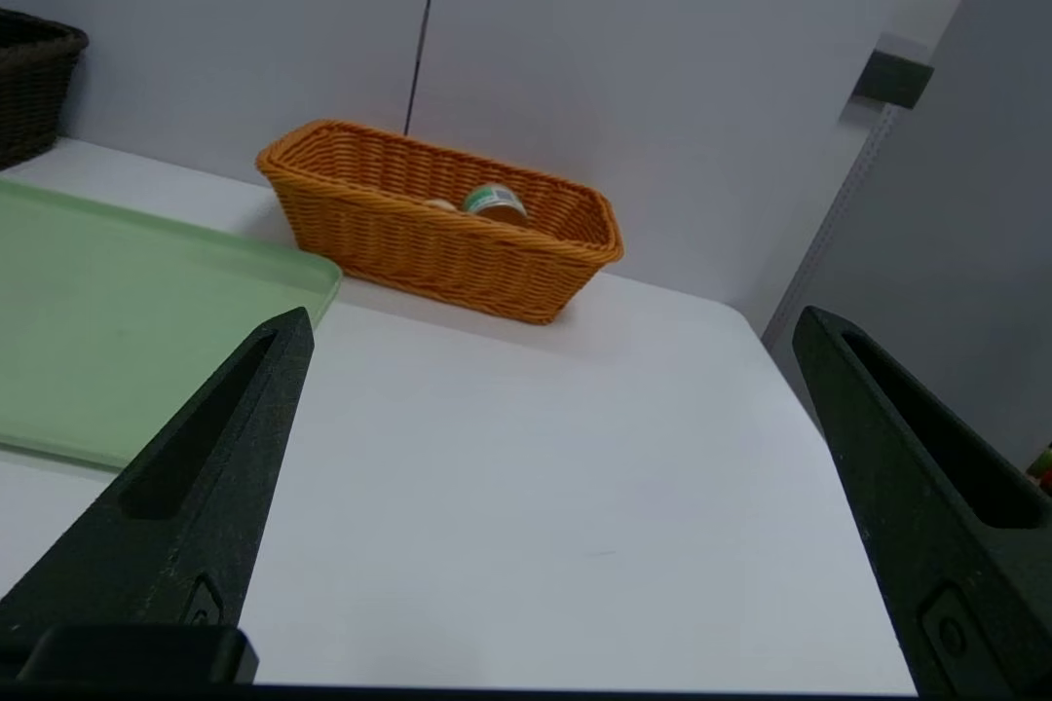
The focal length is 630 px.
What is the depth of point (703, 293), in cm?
70.8
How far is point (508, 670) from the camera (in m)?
0.265
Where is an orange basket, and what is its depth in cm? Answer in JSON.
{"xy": [442, 247], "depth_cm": 49.4}
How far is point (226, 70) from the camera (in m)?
0.611
